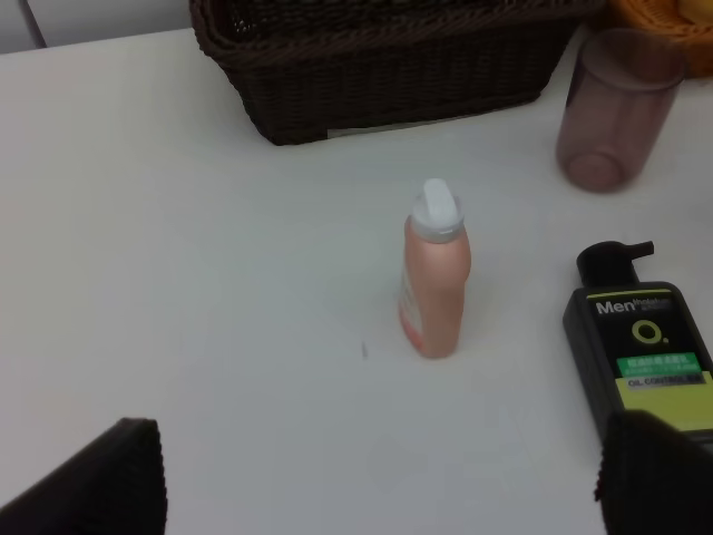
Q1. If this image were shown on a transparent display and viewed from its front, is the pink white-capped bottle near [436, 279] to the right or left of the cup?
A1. left

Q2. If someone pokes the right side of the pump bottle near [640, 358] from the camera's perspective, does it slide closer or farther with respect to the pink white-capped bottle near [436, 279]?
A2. closer

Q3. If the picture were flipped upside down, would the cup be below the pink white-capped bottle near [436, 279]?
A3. yes

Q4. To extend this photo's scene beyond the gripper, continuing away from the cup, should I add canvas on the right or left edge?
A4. left

